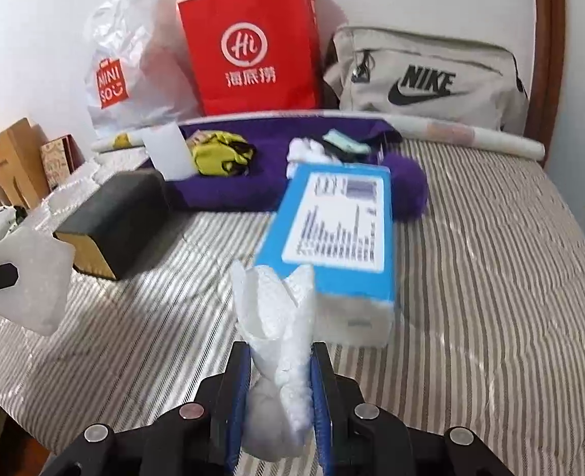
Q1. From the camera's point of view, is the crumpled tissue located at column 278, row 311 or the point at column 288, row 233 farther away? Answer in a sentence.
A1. The point at column 288, row 233, it's more distant.

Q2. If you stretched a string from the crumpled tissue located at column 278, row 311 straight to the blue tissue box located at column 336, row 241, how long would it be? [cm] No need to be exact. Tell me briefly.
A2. Looks like 9 centimetres.

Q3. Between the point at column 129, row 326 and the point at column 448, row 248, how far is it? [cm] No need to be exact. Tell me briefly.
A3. Just about 30 centimetres.

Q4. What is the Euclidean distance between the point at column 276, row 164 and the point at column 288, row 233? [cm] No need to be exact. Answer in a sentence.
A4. They're about 22 centimetres apart.

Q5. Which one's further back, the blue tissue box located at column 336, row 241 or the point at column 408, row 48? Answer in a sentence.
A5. The point at column 408, row 48 is further.

